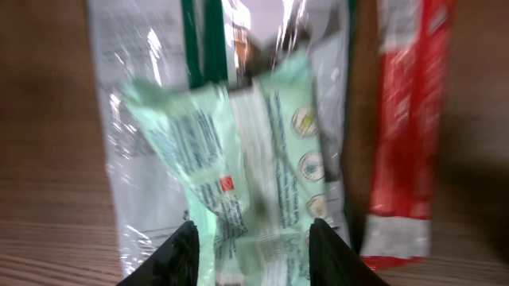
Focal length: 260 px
Seen from the camera, would moving rightward make the gripper's sideways miss of the red plastic packet at (414, 19) worse? -> no
With the camera's rightward direction counted as positive, is the sideways correction the gripper needs to line up with the red plastic packet at (414, 19) negative or positive? -> positive
